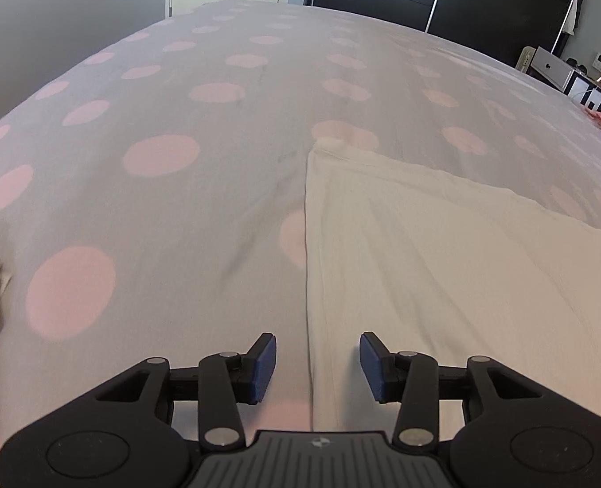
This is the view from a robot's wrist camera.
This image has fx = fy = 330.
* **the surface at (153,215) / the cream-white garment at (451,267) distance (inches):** 9
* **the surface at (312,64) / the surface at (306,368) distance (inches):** 18
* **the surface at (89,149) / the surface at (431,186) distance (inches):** 13
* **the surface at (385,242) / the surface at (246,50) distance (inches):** 18
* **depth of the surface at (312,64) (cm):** 47
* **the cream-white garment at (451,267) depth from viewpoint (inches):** 9
